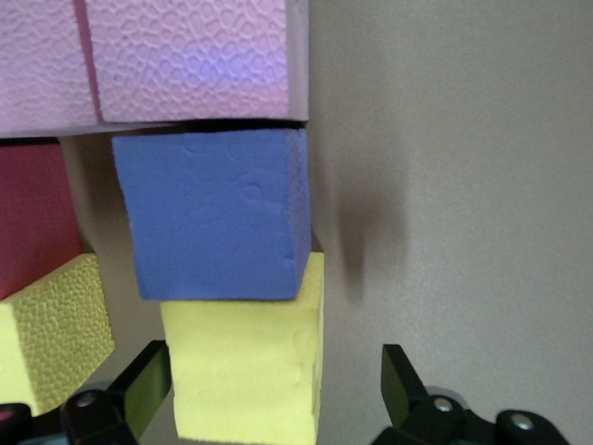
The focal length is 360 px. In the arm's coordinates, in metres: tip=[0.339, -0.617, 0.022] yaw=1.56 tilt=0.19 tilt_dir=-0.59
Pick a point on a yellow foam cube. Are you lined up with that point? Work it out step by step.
Yellow foam cube: at (246, 366)
Where the gripper would land: (276, 362)
Gap right in the image ~ -0.007 m
Gap up in the image ~ 0.015 m
Image right, in the arm's axes = (cos(yaw), sin(yaw)) = (cos(1.56), sin(1.56)) = (0.011, 1.000)
Image up, in the arm's axes = (-sin(yaw), cos(yaw)) = (-1.000, 0.011)
Move = gap right * image right + gap up * image up = -0.007 * (0.011, 1.000) + 0.015 * (-1.000, 0.011) = (-0.015, -0.007) m
Target = tip + move = (0.339, -0.617) + (-0.015, -0.007) = (0.324, -0.624) m
Distance to move = sqrt((-0.015)**2 + (-0.007)**2) = 0.017 m
Lined up (within 0.02 m)? 0.017 < 0.02, so yes
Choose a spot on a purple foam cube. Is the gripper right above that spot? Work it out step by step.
Purple foam cube: at (215, 213)
Where the gripper would land: (276, 362)
Gap right in the image ~ -0.013 m
Gap up in the image ~ 0.076 m
Image right, in the arm's axes = (cos(yaw), sin(yaw)) = (cos(1.56), sin(1.56)) = (0.011, 1.000)
Image up, in the arm's axes = (-sin(yaw), cos(yaw)) = (-1.000, 0.011)
Move = gap right * image right + gap up * image up = -0.013 * (0.011, 1.000) + 0.076 * (-1.000, 0.011) = (-0.076, -0.012) m
Target = tip + move = (0.339, -0.617) + (-0.076, -0.012) = (0.263, -0.629) m
Distance to move = sqrt((-0.076)**2 + (-0.012)**2) = 0.077 m
Lined up (within 0.02 m)? 0.077 >= 0.02, so no
